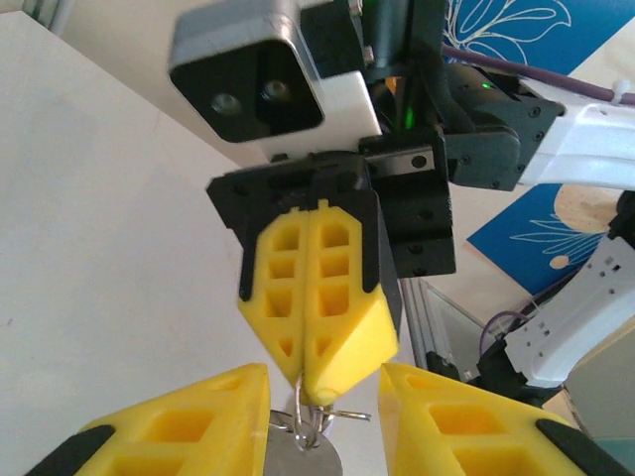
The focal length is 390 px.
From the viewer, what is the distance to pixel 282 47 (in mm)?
112

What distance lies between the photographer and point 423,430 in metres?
0.062

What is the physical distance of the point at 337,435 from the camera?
40.0 centimetres

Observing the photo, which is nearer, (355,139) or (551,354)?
(355,139)

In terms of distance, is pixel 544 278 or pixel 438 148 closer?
pixel 438 148

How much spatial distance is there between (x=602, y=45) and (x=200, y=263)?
645 mm

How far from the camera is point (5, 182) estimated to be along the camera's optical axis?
0.336 meters

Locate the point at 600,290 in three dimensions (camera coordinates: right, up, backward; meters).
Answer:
(0.284, -0.053, -0.388)

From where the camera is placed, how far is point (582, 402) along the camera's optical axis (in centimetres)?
102.3

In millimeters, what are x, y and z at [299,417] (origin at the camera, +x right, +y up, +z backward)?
(-6, -53, -115)

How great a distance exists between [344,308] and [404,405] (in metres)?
0.059

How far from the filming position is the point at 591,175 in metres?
0.261

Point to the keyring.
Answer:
(315, 417)

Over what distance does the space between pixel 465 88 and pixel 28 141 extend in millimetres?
403

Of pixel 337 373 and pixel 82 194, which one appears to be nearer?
pixel 337 373

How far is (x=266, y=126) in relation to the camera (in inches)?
5.57

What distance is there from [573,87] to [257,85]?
0.780 ft

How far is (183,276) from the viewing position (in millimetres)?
403
